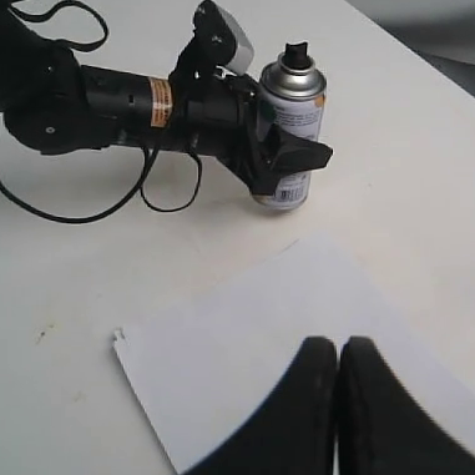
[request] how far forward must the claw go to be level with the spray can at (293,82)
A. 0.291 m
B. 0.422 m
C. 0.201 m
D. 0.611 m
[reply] B.
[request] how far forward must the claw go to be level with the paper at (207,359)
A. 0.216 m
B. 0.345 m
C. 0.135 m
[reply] B.
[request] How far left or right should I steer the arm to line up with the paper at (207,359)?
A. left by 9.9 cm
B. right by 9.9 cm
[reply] A.
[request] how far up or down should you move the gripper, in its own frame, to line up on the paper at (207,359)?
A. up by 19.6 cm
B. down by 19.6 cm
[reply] B.
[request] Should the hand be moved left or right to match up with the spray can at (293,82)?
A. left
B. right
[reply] A.
